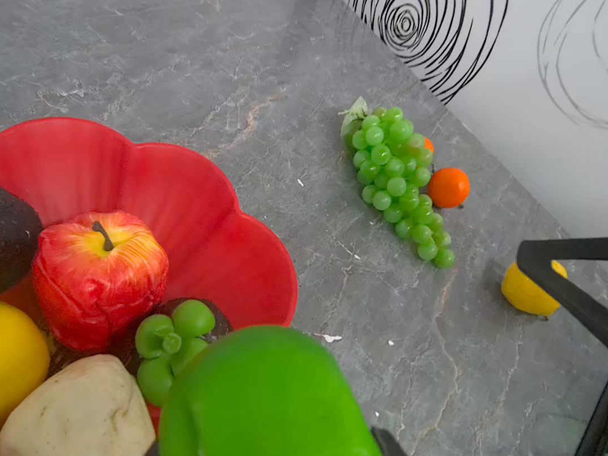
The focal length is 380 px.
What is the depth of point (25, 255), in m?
0.198
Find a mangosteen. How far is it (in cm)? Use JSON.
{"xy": [175, 338], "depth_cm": 19.1}
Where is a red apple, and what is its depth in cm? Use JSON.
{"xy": [100, 274], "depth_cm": 18.9}
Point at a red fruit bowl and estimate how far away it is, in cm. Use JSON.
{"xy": [91, 163], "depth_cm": 26.4}
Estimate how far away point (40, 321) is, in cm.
21.4
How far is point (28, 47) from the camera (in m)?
0.350
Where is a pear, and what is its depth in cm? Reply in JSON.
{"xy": [74, 443], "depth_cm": 14.7}
